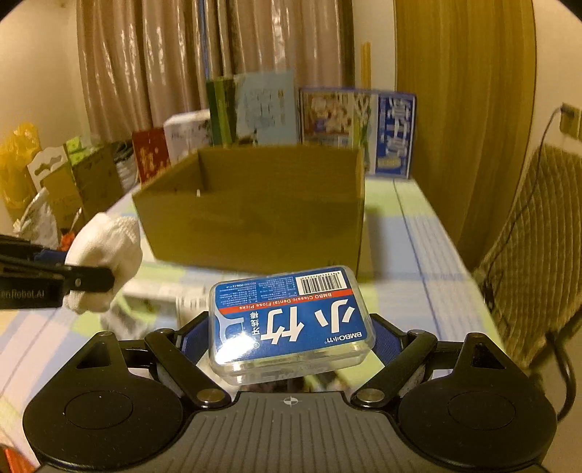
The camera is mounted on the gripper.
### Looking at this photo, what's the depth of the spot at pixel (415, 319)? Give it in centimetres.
~31.2 cm

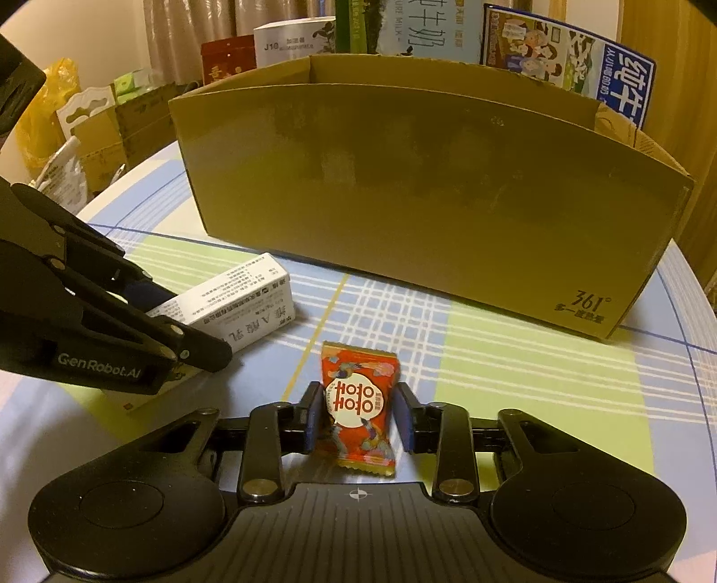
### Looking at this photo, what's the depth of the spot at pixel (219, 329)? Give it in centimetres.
~17.1 cm

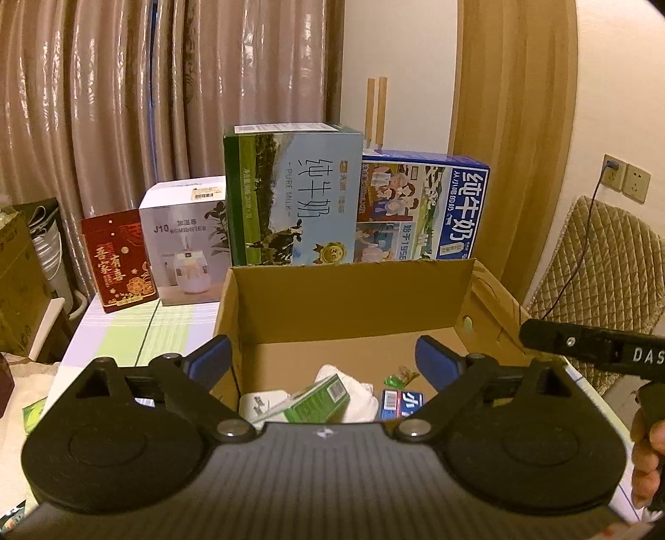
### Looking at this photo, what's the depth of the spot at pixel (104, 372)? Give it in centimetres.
~7.3 cm

